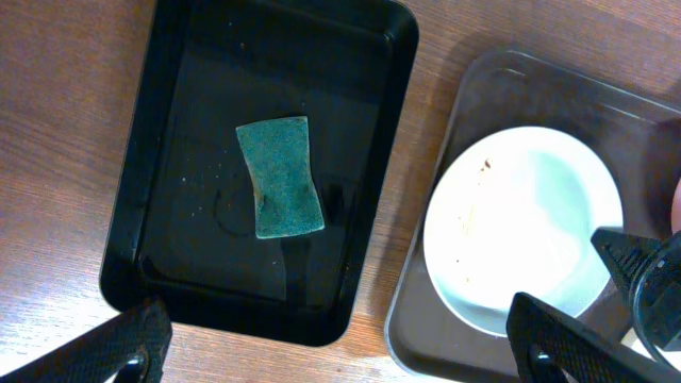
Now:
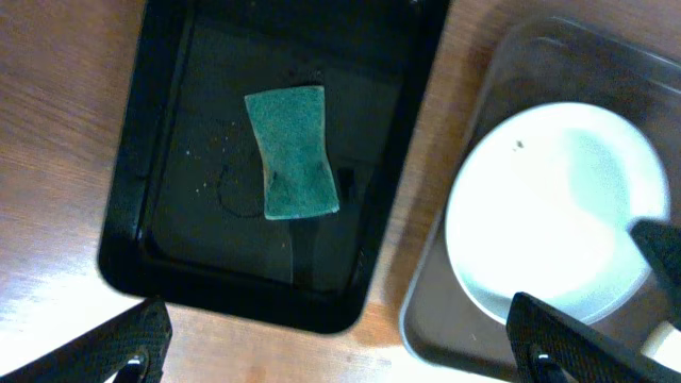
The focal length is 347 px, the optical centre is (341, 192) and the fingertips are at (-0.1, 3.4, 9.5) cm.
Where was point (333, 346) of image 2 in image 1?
[324, 357]
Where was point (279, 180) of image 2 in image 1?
[268, 202]
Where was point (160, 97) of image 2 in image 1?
[158, 130]
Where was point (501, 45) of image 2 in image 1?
[466, 75]
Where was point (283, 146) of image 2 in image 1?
[272, 171]
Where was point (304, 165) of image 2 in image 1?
[291, 188]
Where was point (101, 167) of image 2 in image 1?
[103, 195]
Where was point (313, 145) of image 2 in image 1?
[299, 170]
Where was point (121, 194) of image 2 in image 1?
[122, 219]
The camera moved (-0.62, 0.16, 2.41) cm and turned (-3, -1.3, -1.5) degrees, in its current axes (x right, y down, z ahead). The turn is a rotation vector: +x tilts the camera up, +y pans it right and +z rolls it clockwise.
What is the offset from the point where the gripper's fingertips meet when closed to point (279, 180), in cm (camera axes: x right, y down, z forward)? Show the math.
Same point in image 1: (268, 202)
Lens distortion: small
Corrected for the turn = (268, 202) rotated by (3, 1.3, 1.5) degrees = (276, 182)
Disparity in x = 276 - 279 = -3 px, too small to triangulate
Depth by eye ≈ 24.7 cm
Right of the camera = (x - centre x) · depth / focal length = (279 - 341) · 24.7 / 347 = -4.4 cm
Down from the camera = (y - centre y) · depth / focal length = (180 - 192) · 24.7 / 347 = -0.9 cm
Offset = (right, down, depth) - fingertips = (-4.4, -0.9, 24.7) - (-0.1, 3.4, 9.5) = (-4.3, -4.3, 15.2) cm
Between the fingers? no
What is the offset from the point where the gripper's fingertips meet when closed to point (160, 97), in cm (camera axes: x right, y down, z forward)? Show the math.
Same point in image 1: (158, 130)
Lens distortion: small
Corrected for the turn = (158, 130) rotated by (3, 1.3, 1.5) degrees = (168, 107)
Disparity in y = 107 - 97 = 10 px
Pixels from centre = 107 - 192 = -85 px
Depth = (focal length · move down - pixels from centre · move ahead) / disparity = (347 · 0.16 - (-85) · 2.41) / 10 = (55.52 - (-204.85)) / 10 = 260.37 / 10 = 26.0 cm
Right of the camera ≈ -13.7 cm
Down from the camera ≈ -7.2 cm
Offset = (right, down, depth) - fingertips = (-13.7, -7.2, 26.0) - (-0.1, 3.4, 9.5) = (-13.6, -10.6, 16.5) cm
Between the fingers? no
